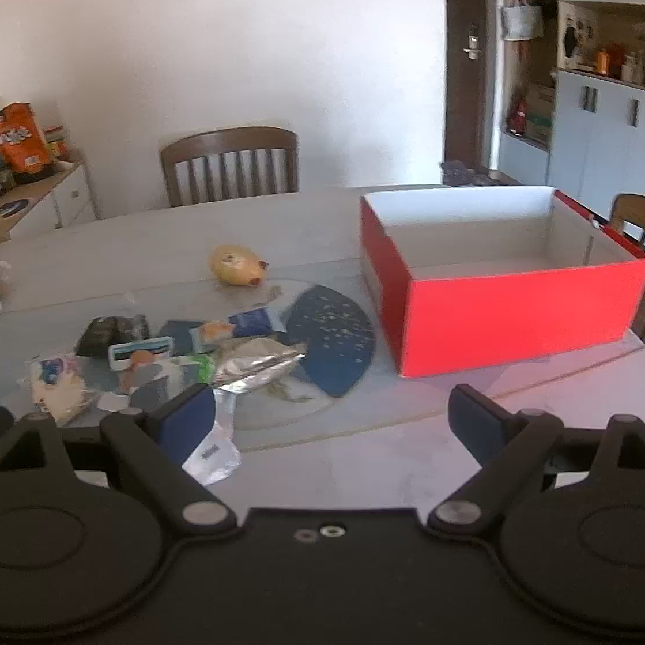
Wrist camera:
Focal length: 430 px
Operator: If the silver foil pouch were picked up and set down at the open red box at [499, 317], which way would it have moved across the image: left or right?
Robot: Right
Operator: The yellow toy won't move. To reach it, does the silver foil pouch go up or down in the image?
Robot: Up
Operator: Is the yellow toy over 5 inches wide? Reply YES or NO.
Robot: NO
Operator: Given the yellow toy, is the open red box at [499, 317] left or right of it in the image?
Robot: Right
